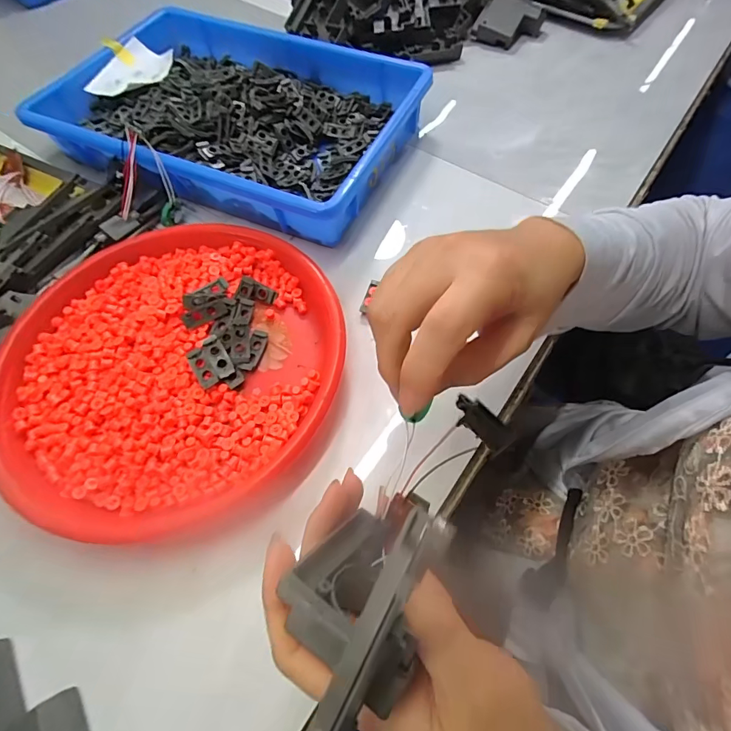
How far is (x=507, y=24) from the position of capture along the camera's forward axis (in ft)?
1.767

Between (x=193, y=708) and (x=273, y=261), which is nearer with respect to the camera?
(x=193, y=708)

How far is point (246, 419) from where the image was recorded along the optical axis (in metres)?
0.332

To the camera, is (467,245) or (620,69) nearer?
(467,245)

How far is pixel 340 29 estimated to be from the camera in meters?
0.488

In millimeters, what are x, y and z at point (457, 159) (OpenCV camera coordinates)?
(106, -235, 461)

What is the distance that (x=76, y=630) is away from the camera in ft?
0.951

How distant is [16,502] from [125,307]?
0.159 meters

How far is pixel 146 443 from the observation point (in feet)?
1.061

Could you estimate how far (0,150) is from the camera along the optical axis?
482mm

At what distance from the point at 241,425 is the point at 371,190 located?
0.275 metres

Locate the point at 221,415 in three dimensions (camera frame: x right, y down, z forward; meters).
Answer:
(-0.106, 0.036, 0.335)

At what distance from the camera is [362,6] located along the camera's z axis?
511 millimetres

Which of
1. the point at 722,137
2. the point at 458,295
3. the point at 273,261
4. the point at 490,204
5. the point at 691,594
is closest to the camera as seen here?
the point at 458,295

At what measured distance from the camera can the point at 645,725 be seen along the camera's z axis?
0.708ft

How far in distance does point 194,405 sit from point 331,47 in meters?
0.428

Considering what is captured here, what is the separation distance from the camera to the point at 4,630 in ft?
0.955

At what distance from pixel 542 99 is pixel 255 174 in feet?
1.221

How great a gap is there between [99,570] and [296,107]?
475 mm

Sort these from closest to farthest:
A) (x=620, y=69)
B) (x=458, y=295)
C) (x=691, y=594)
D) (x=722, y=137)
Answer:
(x=458, y=295), (x=691, y=594), (x=620, y=69), (x=722, y=137)

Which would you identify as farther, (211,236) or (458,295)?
(211,236)

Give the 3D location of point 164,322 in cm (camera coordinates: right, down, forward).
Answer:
(-16.6, -3.8, 37.1)

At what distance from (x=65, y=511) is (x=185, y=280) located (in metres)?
0.192
